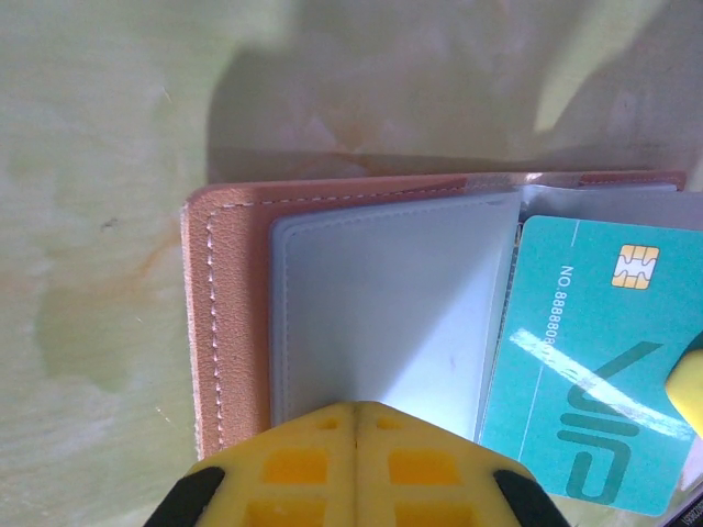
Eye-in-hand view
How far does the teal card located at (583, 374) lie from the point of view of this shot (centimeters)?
That's 11.3 centimeters.
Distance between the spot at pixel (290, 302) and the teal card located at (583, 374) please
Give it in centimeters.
My estimate is 8.4 centimeters.
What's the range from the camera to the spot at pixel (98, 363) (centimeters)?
Roughly 7.0 centimeters from the viewpoint.
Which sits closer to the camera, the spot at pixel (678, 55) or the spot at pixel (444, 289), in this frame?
The spot at pixel (444, 289) is nearer.
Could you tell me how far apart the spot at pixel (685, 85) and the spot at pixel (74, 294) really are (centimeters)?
They're about 17.4 centimeters apart.
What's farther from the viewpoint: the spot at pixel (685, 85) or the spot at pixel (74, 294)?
It would be the spot at pixel (685, 85).
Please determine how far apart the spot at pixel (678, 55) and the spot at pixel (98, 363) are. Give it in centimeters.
Around 16.9 centimeters.
